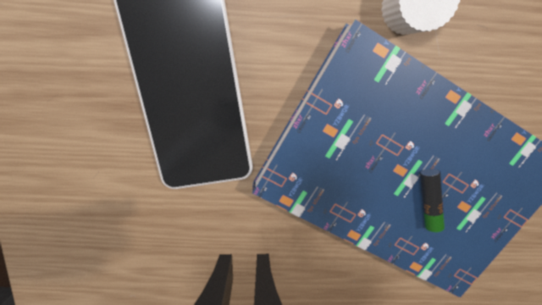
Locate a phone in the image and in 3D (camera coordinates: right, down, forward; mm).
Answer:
(187, 89), at (-64, -49, 238)

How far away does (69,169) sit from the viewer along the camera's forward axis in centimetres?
26.2

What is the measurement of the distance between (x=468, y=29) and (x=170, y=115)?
9.53 inches

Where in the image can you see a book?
[384, 153]

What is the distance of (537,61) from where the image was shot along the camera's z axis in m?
0.248

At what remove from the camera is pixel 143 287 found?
298 millimetres

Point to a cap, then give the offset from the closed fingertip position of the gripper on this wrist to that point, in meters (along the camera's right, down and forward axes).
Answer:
(417, 14), offset (0.109, -0.138, 0.080)

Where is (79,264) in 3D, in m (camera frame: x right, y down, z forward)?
(-0.179, 0.105, 0.288)

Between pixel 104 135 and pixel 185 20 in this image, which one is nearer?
pixel 185 20

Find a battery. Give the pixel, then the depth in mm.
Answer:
(432, 200), 239 mm

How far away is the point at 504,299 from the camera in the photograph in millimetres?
317

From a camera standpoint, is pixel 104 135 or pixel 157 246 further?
pixel 157 246

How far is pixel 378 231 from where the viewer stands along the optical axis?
26.1cm

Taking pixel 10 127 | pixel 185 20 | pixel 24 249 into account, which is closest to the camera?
pixel 185 20

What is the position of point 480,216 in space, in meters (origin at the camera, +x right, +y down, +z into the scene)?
(0.177, 0.054, 0.260)

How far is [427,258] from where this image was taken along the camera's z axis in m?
0.270

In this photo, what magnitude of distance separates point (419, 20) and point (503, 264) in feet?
0.841

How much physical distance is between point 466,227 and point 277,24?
230mm

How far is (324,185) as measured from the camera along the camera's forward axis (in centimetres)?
24.7

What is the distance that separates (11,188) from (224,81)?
0.681 ft

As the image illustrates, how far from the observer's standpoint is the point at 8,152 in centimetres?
25.6
